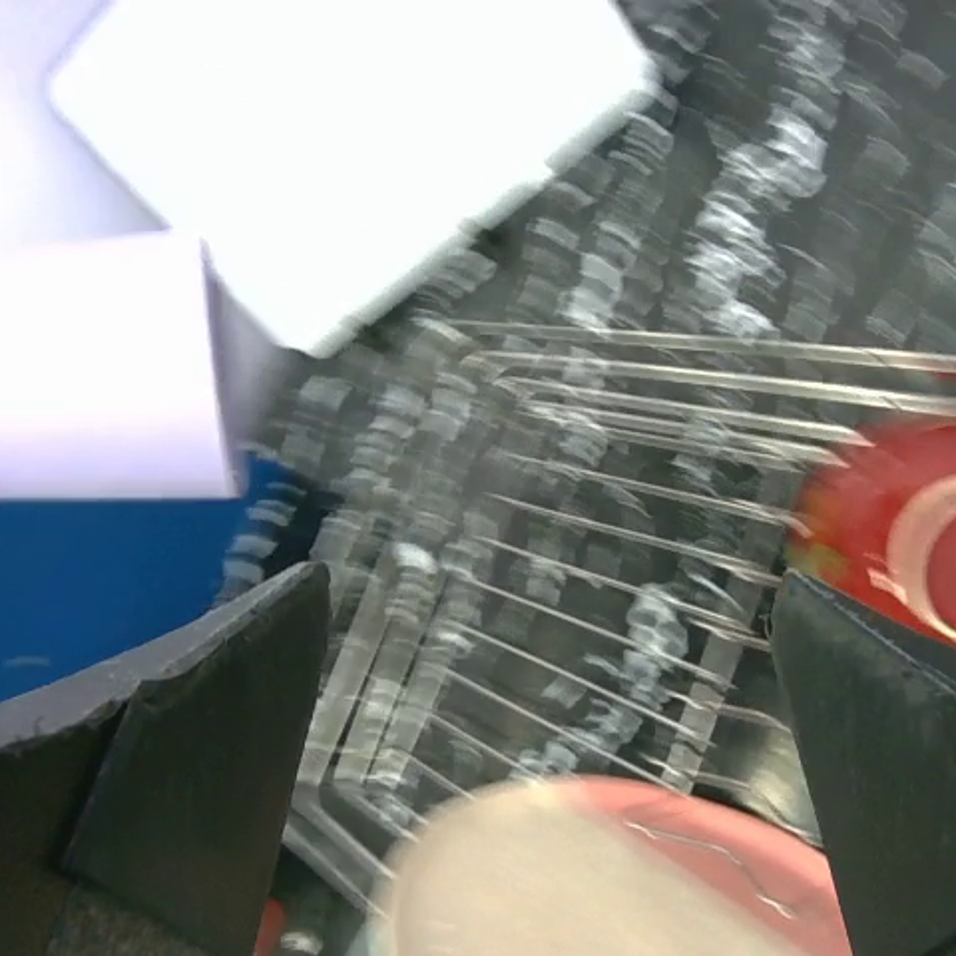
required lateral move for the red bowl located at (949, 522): right
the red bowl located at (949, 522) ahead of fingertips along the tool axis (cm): 8.6
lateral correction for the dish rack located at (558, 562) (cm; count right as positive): 0.7
